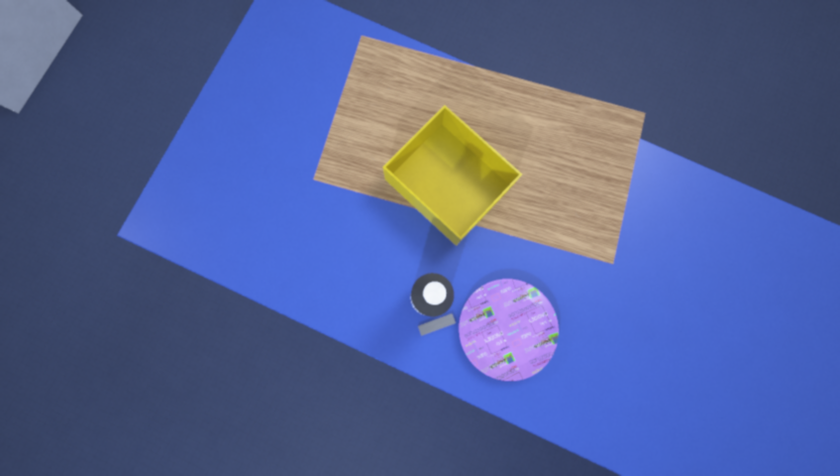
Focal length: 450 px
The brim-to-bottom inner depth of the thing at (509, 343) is 1.2 centimeters.
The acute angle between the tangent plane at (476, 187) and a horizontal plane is 0°.
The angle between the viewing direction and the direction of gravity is 9°.
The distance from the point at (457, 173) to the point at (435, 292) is 30.3 centimeters.
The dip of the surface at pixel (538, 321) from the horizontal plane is 1°.
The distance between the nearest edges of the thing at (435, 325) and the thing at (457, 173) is 12.1 centimeters.
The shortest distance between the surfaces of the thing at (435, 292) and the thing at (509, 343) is 3.0 centimeters.
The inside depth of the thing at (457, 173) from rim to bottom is 7.1 centimeters.
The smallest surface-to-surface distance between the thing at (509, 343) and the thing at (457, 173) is 8.5 centimeters.
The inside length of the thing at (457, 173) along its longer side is 17.3 centimeters.
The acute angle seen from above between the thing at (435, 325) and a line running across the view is 20°.
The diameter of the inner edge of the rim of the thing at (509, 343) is 16.9 centimeters.
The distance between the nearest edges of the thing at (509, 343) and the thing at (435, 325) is 1.1 centimeters.
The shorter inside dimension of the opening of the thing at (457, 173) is 14.8 centimeters.
